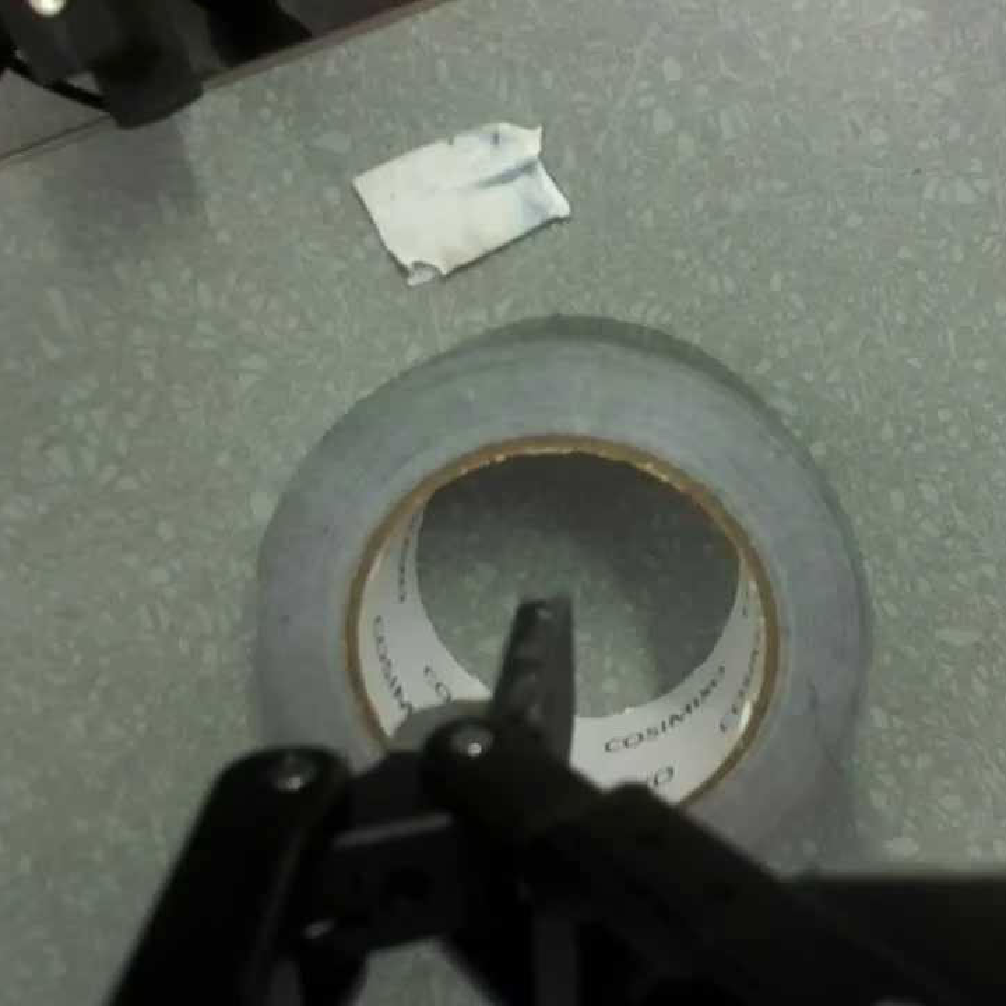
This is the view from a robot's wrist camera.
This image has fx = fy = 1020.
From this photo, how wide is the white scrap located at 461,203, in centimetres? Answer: 2.6 cm, roughly.
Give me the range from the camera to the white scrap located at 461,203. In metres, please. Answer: The depth is 0.222 m.
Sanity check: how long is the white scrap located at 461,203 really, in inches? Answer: That's around 1.5 in.
